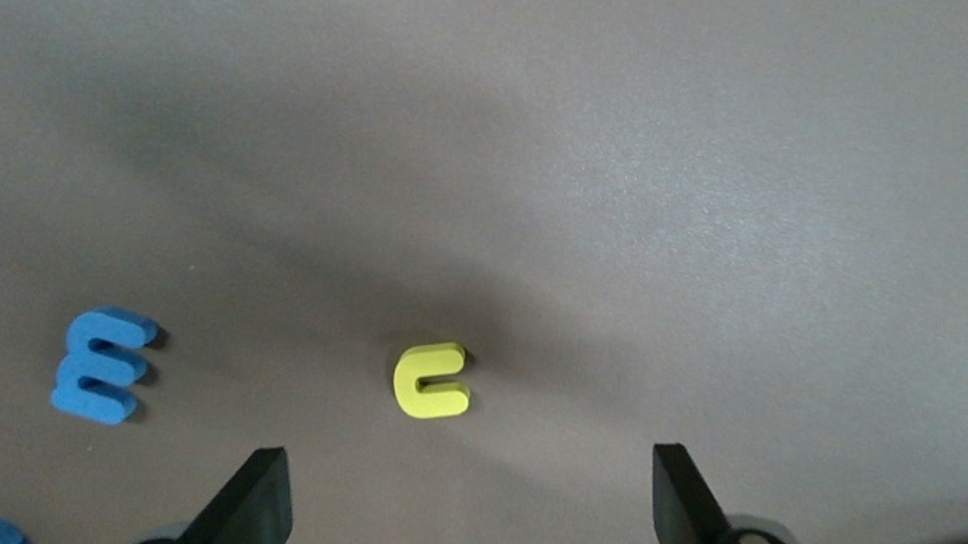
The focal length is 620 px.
The yellow letter right of the gripper?
=> no
How far past the fingertips, in the pointing direction, is the yellow letter, in cm?
=> 4.9 centimeters
